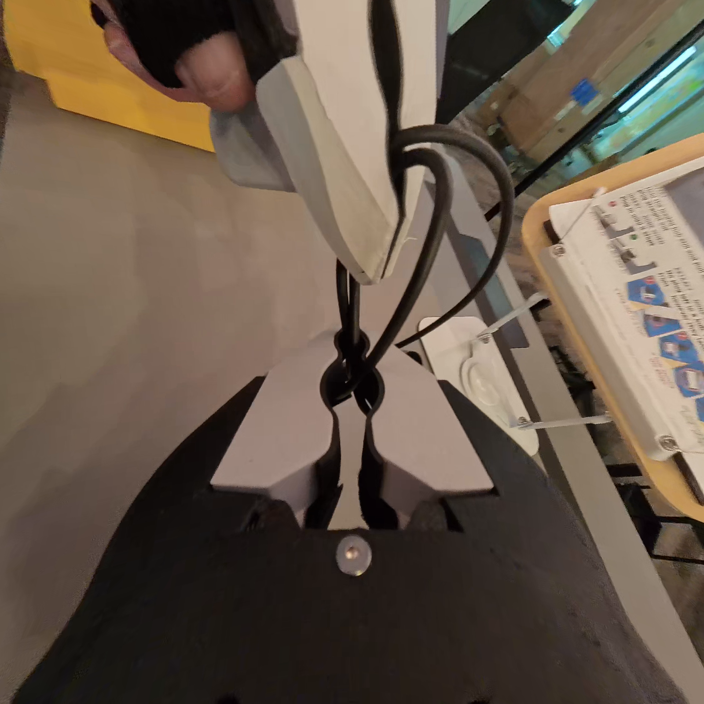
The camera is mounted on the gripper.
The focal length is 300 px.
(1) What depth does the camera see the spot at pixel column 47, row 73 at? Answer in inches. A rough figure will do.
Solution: It's about 10 in away.
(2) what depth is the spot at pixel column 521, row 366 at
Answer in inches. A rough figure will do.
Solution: About 20 in.
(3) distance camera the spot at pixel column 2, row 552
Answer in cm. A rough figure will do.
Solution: 16 cm from the camera.
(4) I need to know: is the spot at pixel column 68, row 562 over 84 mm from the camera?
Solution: yes
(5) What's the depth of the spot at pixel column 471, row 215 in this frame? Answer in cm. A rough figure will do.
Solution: It's about 67 cm away.
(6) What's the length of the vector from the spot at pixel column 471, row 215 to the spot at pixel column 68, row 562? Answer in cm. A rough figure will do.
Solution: That's roughly 79 cm.
